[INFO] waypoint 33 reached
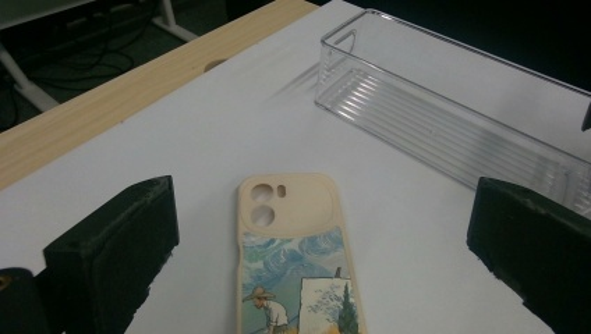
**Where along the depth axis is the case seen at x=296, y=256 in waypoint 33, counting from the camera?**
21.9 centimeters

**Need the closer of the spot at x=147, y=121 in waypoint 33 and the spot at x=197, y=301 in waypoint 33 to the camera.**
the spot at x=197, y=301 in waypoint 33

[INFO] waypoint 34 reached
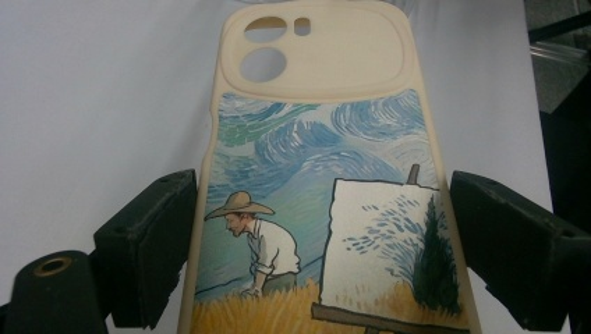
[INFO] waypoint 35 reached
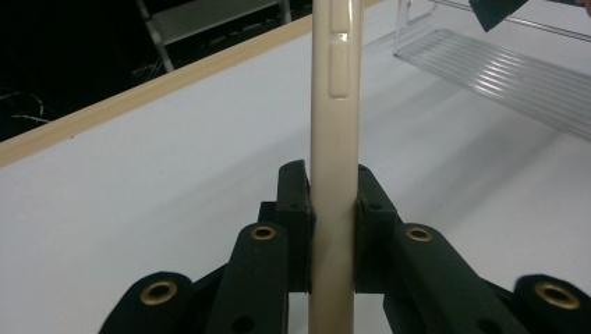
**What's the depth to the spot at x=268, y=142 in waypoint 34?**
9.3 centimeters

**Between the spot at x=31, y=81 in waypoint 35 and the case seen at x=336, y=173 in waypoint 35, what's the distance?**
157.4 centimeters

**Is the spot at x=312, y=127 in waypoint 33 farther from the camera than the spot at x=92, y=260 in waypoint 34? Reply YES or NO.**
YES

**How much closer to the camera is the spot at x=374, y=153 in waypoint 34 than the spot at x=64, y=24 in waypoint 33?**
136.3 centimeters

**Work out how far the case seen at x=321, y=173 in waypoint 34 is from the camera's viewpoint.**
8.8 centimeters

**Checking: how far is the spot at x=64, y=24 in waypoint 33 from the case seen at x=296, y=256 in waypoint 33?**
183.1 centimeters

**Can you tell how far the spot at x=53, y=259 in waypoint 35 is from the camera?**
23.0 centimeters

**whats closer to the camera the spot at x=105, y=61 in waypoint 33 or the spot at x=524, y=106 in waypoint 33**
the spot at x=524, y=106 in waypoint 33

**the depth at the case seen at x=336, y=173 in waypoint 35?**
7.8 centimeters

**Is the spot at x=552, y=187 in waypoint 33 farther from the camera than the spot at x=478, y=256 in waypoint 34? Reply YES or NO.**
YES

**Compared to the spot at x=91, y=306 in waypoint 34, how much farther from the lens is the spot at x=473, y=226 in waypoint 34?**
3.2 centimeters

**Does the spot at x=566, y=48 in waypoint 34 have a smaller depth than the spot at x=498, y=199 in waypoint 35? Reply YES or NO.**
NO

